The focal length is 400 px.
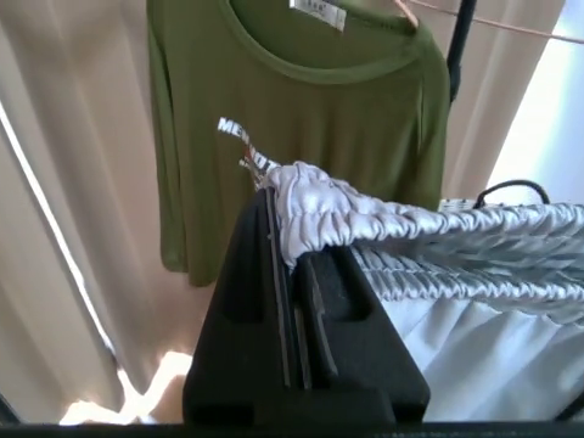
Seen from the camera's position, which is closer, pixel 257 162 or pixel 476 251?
pixel 476 251

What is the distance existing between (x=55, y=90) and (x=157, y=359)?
0.718m

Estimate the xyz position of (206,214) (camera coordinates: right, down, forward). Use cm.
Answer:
(-12.9, -0.6, 58.7)

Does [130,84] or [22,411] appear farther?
[22,411]

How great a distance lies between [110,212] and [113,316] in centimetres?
23.8

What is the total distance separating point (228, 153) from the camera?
0.475 metres

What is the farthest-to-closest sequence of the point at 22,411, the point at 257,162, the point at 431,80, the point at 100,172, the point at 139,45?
the point at 22,411 → the point at 100,172 → the point at 139,45 → the point at 257,162 → the point at 431,80

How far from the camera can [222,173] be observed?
0.507 m

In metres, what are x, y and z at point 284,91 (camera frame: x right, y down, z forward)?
(-0.008, -0.120, 0.376)

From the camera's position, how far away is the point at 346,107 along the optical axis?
1.095 feet

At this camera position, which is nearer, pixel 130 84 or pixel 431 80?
pixel 431 80

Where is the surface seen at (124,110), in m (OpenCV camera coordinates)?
(-0.260, -0.170, 0.593)

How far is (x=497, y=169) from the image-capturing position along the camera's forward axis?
1338mm

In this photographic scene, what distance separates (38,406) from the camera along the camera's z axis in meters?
0.824

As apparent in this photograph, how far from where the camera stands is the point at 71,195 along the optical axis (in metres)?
0.589

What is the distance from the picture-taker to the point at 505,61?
105.3 centimetres

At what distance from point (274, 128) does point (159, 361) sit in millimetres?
823

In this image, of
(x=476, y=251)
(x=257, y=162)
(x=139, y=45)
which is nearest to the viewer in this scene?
(x=476, y=251)

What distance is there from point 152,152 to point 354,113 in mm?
422

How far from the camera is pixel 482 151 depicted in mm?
1228

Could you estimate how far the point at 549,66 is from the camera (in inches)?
44.95

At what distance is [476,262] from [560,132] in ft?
4.491

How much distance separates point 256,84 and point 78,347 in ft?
2.249
